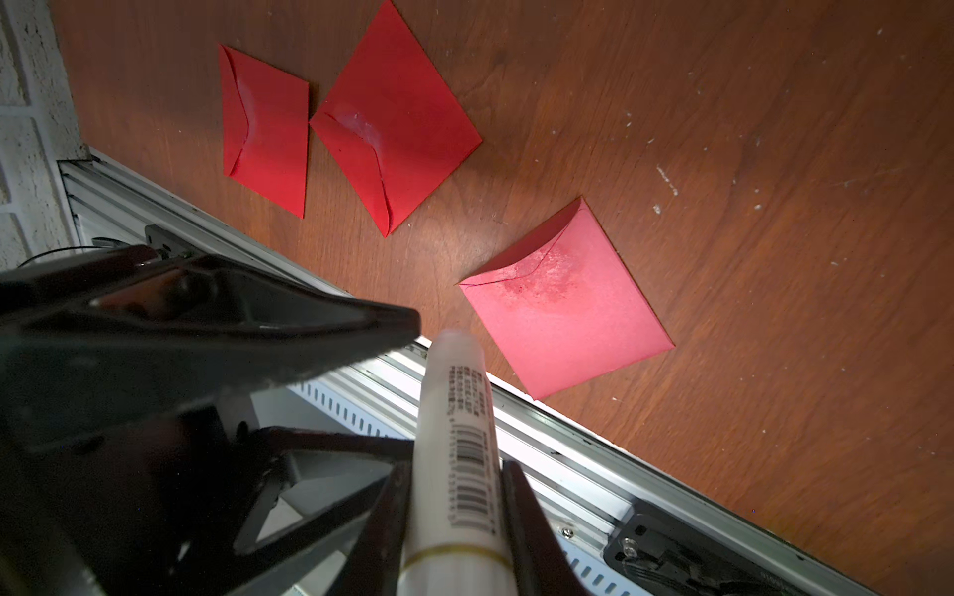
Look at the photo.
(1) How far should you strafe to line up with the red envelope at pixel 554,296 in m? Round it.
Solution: 0.06 m right.
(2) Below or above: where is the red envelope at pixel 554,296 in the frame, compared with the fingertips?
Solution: Above.
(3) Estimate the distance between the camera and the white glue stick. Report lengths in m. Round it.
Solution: 0.06 m.
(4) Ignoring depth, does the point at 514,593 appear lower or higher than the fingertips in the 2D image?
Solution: Lower.
